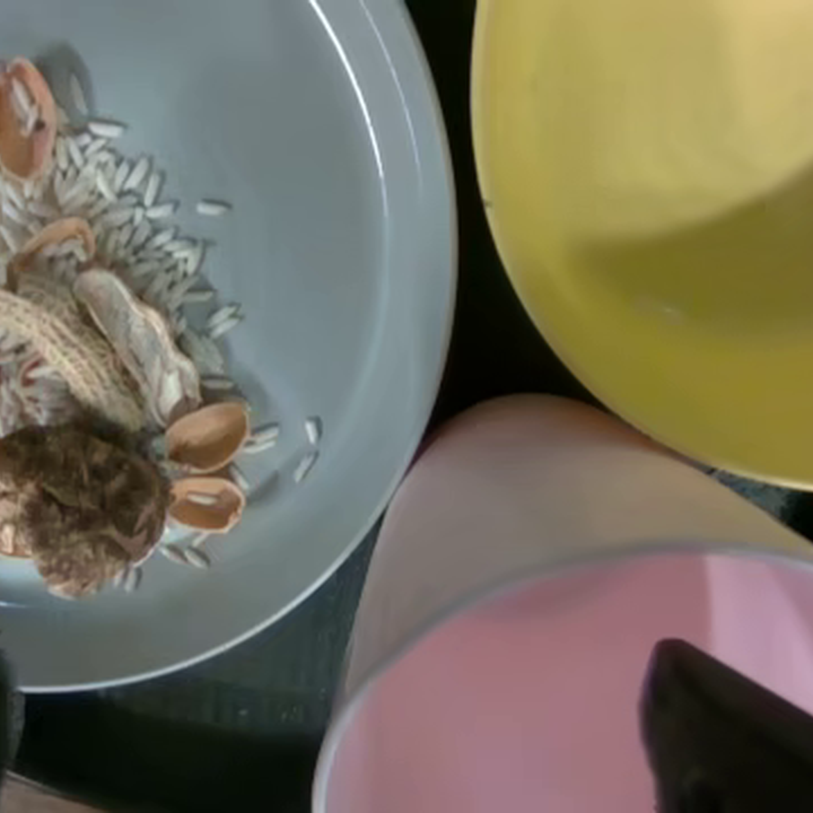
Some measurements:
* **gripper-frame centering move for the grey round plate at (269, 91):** left: 0.011 metres, up: 0.068 metres
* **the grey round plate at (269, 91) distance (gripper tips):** 0.101 metres
